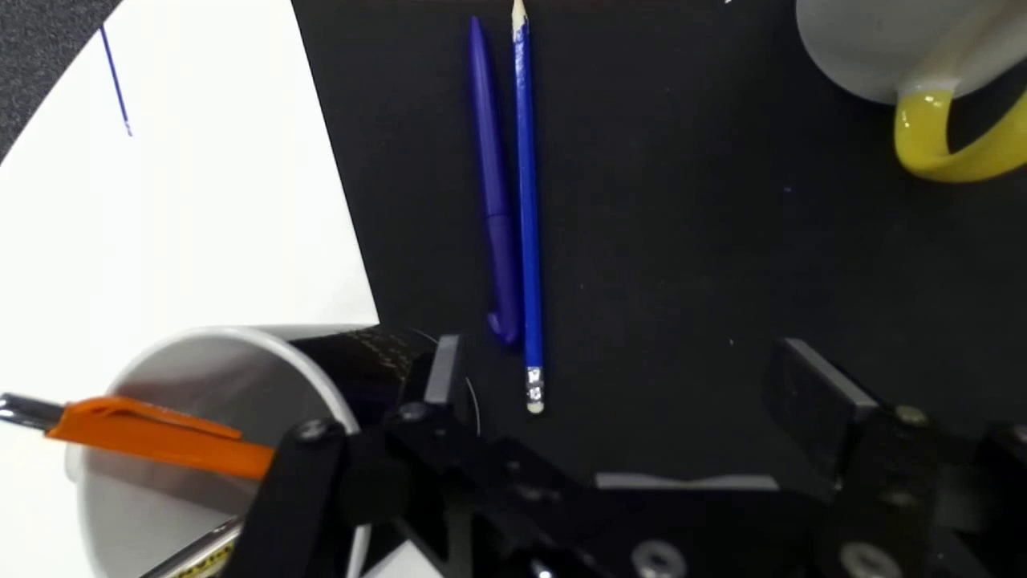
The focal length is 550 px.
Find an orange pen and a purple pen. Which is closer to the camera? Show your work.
Orange pen: pixel (168, 437), depth ≈ 15.6 cm
Purple pen: pixel (494, 185), depth ≈ 22.7 cm
Depths: 15.6 < 22.7
Closer to the camera: orange pen
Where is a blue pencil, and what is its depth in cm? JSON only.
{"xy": [527, 209], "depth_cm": 22.6}
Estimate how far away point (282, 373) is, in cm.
21.5
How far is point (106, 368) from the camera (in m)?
0.272
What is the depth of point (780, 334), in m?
0.206
